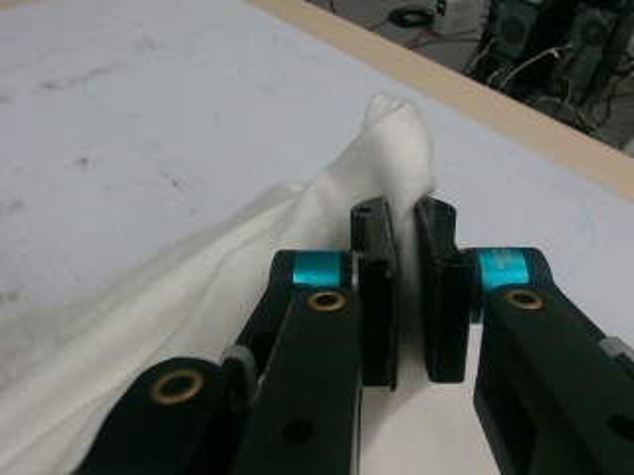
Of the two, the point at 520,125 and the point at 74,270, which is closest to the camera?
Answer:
point at 74,270
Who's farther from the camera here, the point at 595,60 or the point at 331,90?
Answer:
point at 595,60
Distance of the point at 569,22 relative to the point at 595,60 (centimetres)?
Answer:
14.9
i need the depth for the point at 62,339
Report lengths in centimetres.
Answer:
22.5
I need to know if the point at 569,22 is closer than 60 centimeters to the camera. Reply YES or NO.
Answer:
NO
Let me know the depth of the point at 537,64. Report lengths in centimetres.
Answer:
138.2
